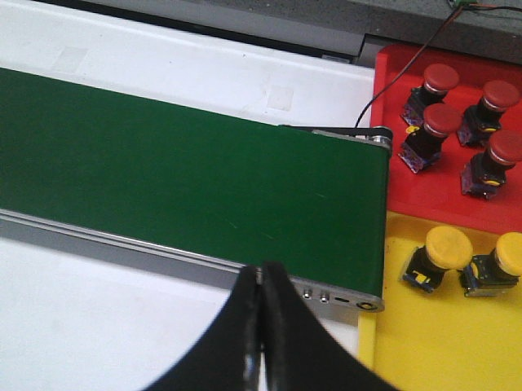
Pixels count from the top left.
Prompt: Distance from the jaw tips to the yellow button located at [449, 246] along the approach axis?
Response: 0.19 meters

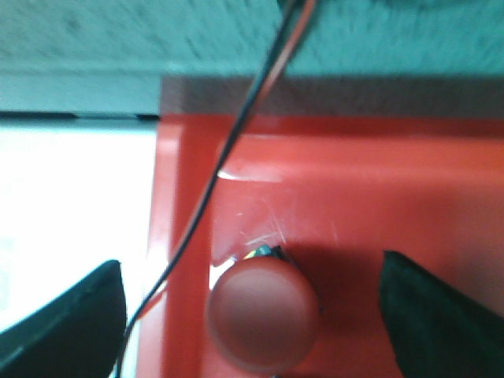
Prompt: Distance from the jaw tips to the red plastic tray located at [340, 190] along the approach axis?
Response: 0.09 meters

